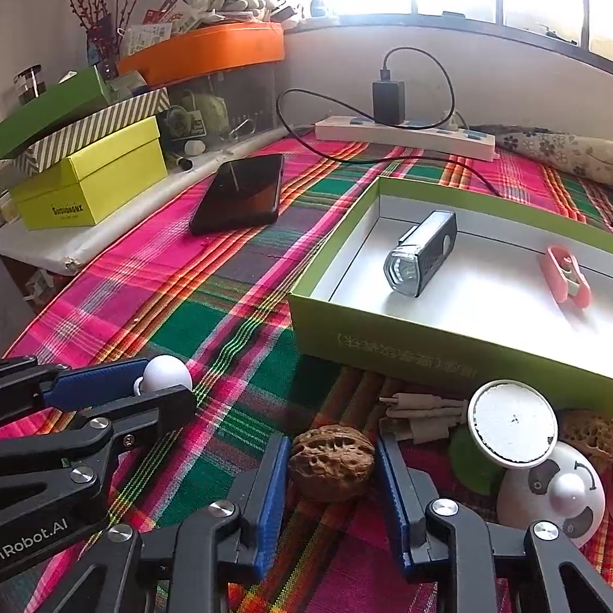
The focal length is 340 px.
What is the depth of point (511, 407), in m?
0.10
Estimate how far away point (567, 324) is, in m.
0.16
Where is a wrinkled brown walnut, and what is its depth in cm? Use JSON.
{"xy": [331, 460], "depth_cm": 10.4}
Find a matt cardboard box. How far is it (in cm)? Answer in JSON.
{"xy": [104, 175], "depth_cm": 29.9}
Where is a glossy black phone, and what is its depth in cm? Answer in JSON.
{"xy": [242, 195], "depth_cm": 27.3}
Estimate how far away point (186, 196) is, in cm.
31.7
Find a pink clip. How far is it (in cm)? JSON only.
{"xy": [566, 280], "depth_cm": 16.2}
